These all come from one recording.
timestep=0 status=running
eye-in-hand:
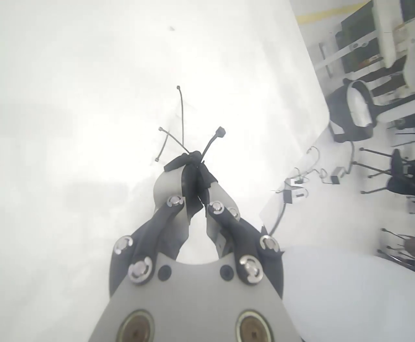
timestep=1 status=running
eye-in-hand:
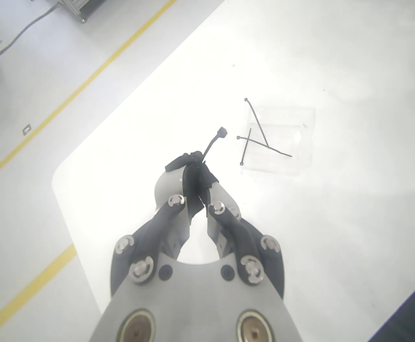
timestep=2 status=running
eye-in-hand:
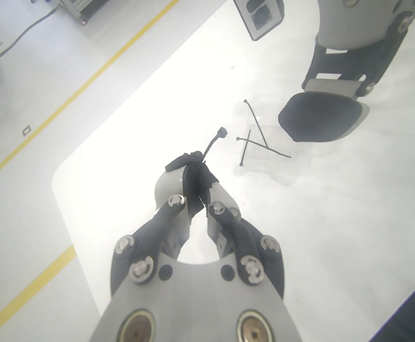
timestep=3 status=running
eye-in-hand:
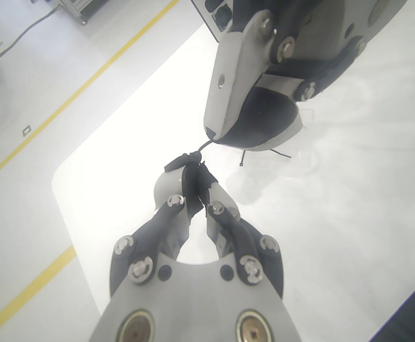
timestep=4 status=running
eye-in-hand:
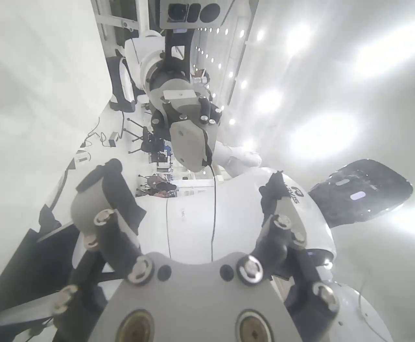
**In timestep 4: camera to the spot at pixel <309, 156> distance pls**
~357.4 centimetres

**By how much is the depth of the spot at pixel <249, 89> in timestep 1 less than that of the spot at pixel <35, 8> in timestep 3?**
224.5 centimetres

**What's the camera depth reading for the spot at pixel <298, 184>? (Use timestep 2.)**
~23.0 centimetres

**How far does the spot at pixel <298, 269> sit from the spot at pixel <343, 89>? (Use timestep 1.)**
~30.4 centimetres

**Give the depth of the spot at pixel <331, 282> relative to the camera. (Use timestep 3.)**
~18.7 centimetres

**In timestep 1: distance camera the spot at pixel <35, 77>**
~203.1 centimetres

